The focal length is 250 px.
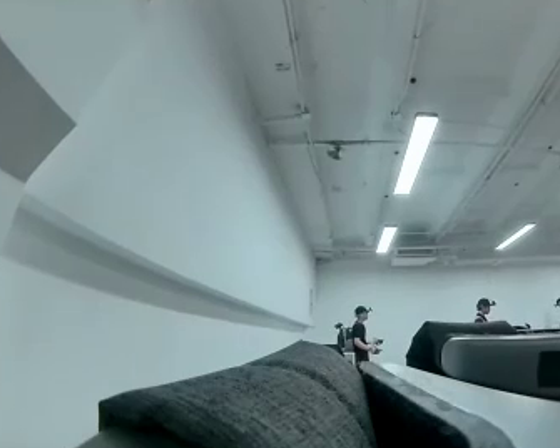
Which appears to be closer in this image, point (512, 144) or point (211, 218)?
point (211, 218)

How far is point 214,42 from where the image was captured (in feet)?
4.996

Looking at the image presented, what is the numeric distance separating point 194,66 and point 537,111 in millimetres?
3457

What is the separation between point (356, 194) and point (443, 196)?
1.575 m

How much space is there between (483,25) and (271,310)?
3418mm

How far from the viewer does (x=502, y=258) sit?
4502mm

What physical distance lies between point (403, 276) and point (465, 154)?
3.382m

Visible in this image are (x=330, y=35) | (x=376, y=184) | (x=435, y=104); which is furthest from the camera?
(x=376, y=184)

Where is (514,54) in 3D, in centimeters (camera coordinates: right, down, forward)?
(206.4, -171.6, 148.8)

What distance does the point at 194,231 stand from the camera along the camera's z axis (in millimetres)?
1403

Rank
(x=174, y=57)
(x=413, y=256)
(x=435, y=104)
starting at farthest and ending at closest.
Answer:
(x=413, y=256)
(x=435, y=104)
(x=174, y=57)

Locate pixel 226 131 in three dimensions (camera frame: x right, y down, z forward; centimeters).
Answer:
(-39.0, -64.9, 178.7)

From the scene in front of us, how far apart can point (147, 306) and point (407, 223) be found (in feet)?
15.433

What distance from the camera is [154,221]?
3.593 feet

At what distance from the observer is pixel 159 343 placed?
4.046 ft

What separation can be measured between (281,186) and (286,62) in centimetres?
164.6

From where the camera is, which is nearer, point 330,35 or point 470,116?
point 330,35

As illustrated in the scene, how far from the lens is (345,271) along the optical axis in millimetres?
5709

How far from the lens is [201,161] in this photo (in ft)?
4.878

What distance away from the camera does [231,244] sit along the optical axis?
1841 millimetres

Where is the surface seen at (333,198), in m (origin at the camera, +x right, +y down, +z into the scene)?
(0.847, -0.428, 4.005)

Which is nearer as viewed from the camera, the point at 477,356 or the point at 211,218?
the point at 477,356

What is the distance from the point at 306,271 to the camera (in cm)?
485.9
